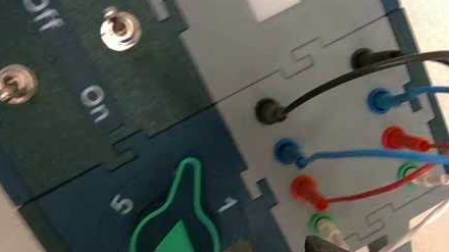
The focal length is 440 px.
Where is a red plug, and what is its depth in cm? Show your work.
Location: (305, 190)
Endpoints: (292, 182), (328, 201)
Size in the image = √((328 − 292)² + (201 − 182)²) = 41 px
Actual size ≈ 2.1 cm
Distance = focal length × actual size / size in the image = 440 × 2.1 / 41 = 22.5 cm
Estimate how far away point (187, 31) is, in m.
0.203
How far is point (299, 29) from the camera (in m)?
0.213
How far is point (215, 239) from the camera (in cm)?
20.3
